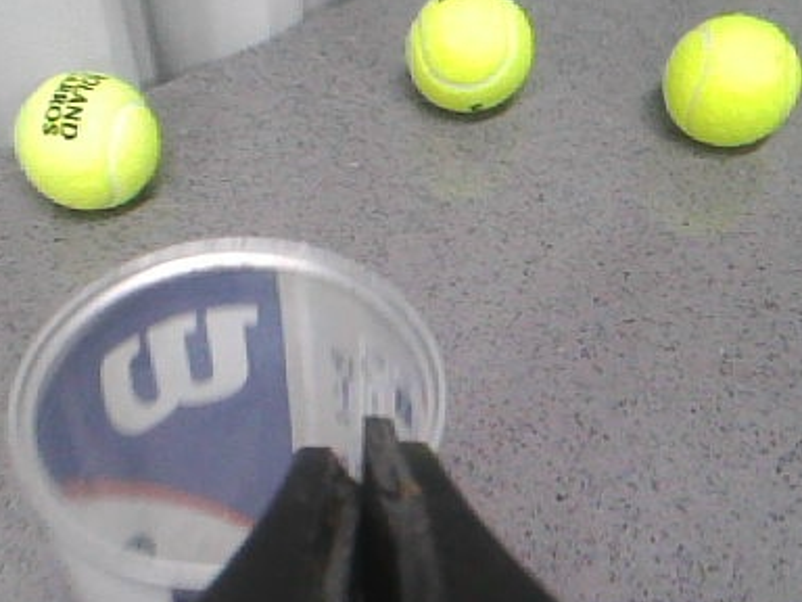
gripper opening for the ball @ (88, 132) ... 6.9 cm.
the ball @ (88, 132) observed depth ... 49.0 cm.
